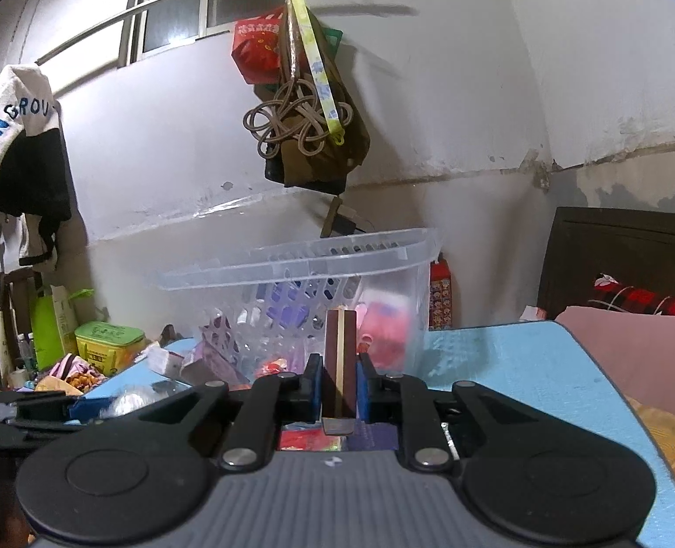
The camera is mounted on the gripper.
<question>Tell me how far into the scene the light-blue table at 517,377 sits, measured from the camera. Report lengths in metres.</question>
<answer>0.249 m</answer>
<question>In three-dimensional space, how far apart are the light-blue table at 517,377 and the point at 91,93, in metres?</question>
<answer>1.590 m</answer>
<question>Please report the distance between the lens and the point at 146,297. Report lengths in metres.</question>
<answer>1.046 m</answer>
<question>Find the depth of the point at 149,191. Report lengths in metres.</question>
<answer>0.993 m</answer>
